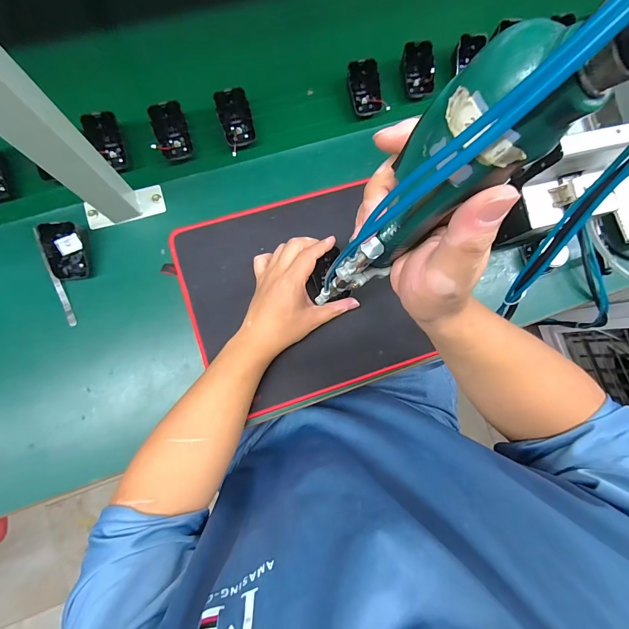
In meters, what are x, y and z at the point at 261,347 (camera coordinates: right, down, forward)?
(-0.061, 0.038, 0.378)

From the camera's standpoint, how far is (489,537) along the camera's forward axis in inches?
8.78

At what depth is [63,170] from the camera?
308mm

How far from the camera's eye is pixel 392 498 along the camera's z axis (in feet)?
0.851

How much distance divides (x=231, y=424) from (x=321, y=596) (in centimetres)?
20.2

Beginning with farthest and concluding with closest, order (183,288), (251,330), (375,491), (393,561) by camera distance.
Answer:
(183,288), (251,330), (375,491), (393,561)

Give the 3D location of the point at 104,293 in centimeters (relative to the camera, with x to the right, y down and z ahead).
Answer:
(-26.9, -2.8, 42.2)

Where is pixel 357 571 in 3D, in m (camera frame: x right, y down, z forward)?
(0.027, 0.164, 0.210)

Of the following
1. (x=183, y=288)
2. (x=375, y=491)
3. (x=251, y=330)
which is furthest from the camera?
(x=183, y=288)

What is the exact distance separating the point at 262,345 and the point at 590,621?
1.035 feet

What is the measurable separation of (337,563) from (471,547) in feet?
0.290

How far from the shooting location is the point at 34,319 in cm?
41.0

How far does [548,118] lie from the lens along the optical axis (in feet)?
0.365

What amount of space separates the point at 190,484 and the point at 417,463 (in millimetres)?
229

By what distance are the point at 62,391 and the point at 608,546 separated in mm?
534

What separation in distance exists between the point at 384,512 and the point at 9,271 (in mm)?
504

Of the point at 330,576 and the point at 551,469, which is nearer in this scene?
the point at 330,576

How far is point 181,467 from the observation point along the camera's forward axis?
1.107 feet

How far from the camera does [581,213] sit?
0.723ft

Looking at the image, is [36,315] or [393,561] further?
[36,315]

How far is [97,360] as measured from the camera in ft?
1.360

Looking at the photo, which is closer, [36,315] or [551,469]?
[551,469]

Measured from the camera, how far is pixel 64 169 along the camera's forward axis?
0.308 m
